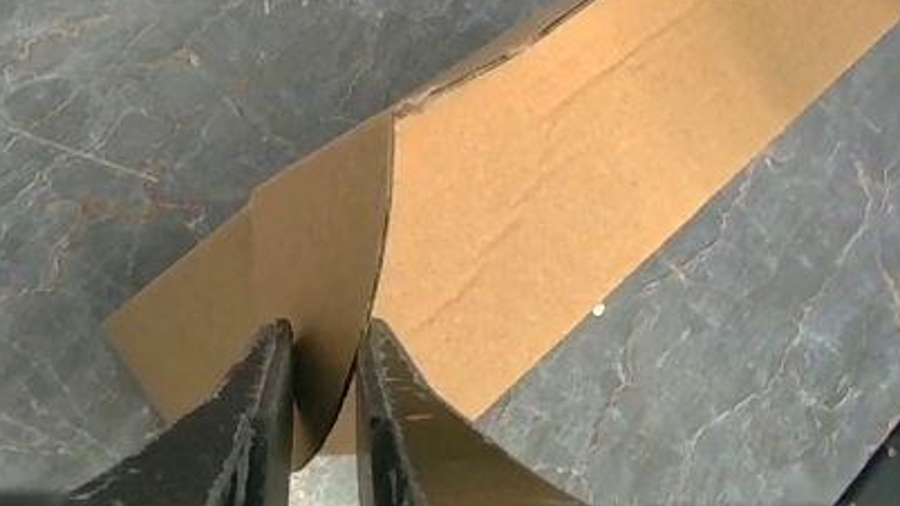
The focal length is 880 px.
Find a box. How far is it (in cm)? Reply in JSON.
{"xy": [482, 211], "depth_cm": 18.6}
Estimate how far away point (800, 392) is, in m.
0.447
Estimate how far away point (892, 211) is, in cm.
51.5
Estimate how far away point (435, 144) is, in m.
0.184
